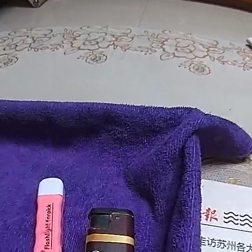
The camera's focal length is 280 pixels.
How far is the point at (202,142) from where the picture was taken?
A) 23.9 cm
B) 16.9 cm
C) 33.8 cm
D) 47.9 cm
Answer:
B
How much distance separates the camera from the point at (177,178)?
A) 69.7 cm
B) 14.8 cm
C) 32.1 cm
D) 6.8 cm
Answer:
B
Estimate the real-world distance between the point at (24,168) and the point at (177,178).
A) 7.1 cm
B) 3.2 cm
C) 4.8 cm
D) 10.6 cm
Answer:
D
Give me the depth of the point at (24,168).
A) 61.2 cm
B) 33.5 cm
C) 18.4 cm
Answer:
C
I want to know how far the point at (176,9) is from the camera.
A) 158.4 cm
B) 289.9 cm
Answer:
A
Which object has the greater depth, the point at (54,191) or the point at (217,153)?
A) the point at (54,191)
B) the point at (217,153)
Answer:
B
Tell me the distance from the viewpoint to the point at (106,175).
A) 34.9 cm
B) 68.9 cm
C) 17.7 cm
D) 136.0 cm
Answer:
C
